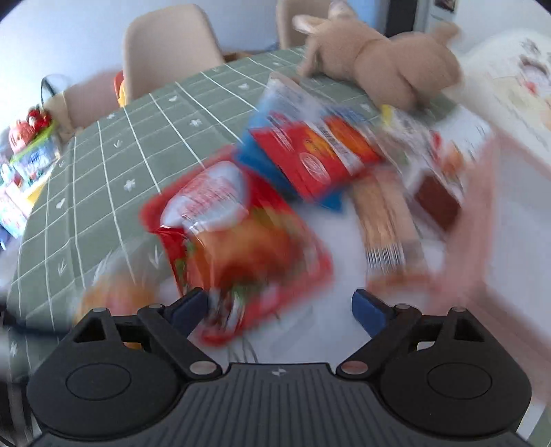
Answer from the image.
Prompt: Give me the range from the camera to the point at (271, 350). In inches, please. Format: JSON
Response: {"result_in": 5.6}

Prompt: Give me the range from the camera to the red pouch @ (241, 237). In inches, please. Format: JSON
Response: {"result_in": 6.0}

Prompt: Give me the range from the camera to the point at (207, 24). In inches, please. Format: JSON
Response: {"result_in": 31.6}

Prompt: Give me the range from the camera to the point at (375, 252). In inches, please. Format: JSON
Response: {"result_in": 6.1}

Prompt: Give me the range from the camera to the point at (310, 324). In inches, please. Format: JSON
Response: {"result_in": 5.9}

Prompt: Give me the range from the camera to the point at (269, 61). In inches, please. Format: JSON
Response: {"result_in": 15.7}

